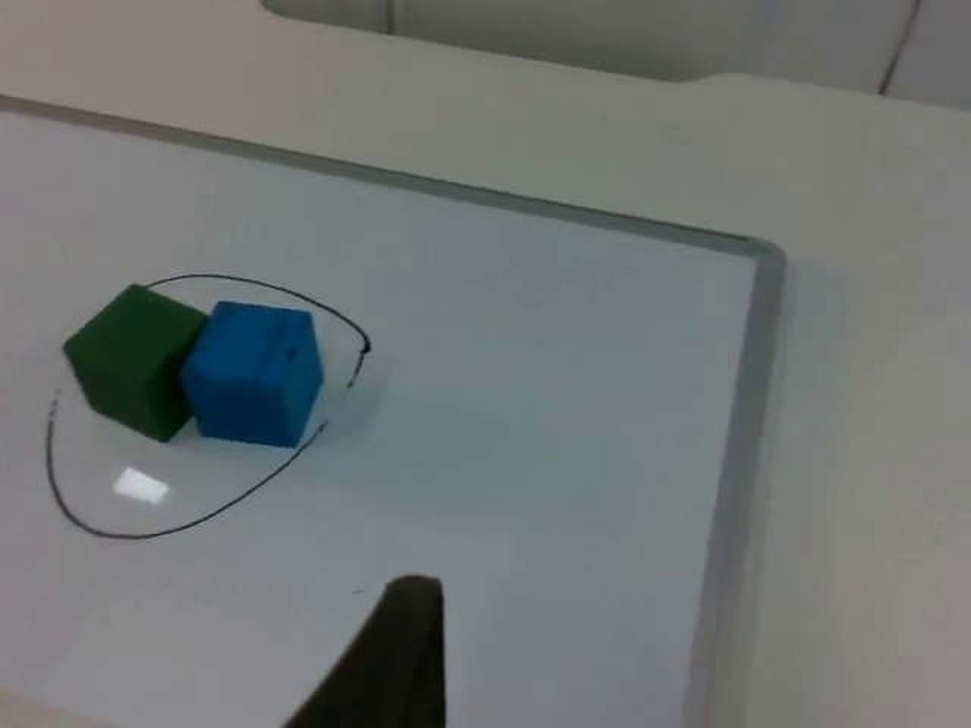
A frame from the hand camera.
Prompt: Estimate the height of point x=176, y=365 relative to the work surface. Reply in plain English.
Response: Measured up from the work surface, point x=176, y=365 is at 1.7 in.

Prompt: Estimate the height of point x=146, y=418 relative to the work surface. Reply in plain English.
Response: Measured up from the work surface, point x=146, y=418 is at 0.9 in.

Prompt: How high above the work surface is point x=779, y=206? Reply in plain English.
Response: Measured up from the work surface, point x=779, y=206 is at 0.0 in.

